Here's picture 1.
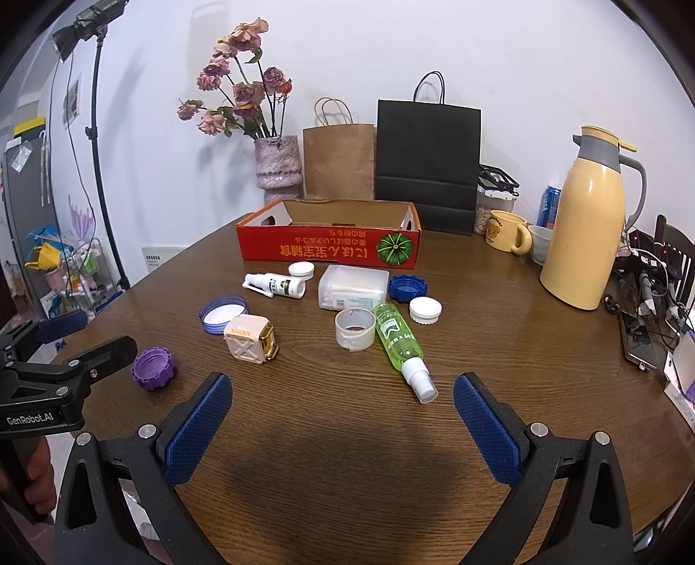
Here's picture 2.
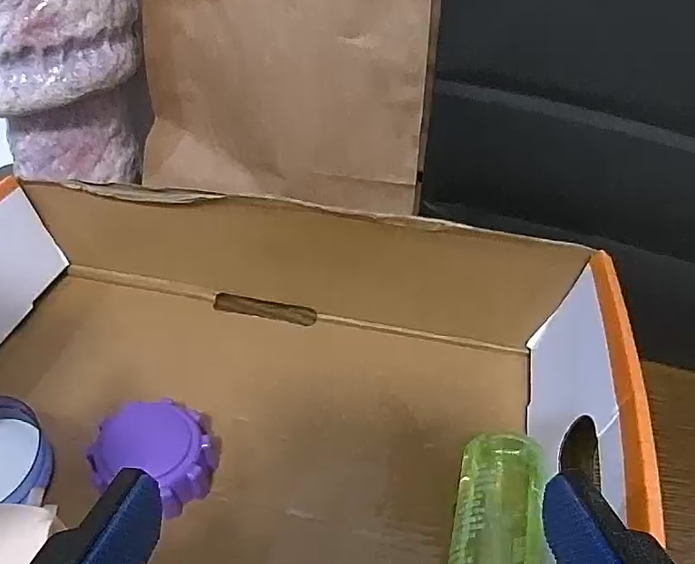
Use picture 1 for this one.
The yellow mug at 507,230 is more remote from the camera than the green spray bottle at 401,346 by 10.1 in.
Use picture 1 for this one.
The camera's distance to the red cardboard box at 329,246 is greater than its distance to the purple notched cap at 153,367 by 8.1 in.
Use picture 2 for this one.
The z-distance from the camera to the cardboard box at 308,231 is 10.4 in.
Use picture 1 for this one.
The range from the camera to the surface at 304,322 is 12.7 in.
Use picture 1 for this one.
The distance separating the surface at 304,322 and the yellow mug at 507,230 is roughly 19.0 in.
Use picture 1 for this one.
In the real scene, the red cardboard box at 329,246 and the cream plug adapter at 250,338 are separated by 9.5 in, point to point.
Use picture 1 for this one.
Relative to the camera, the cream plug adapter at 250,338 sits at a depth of 9.6 in.
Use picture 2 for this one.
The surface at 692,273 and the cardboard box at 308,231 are 7.7 in apart.
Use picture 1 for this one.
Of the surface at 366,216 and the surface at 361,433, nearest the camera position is the surface at 361,433.
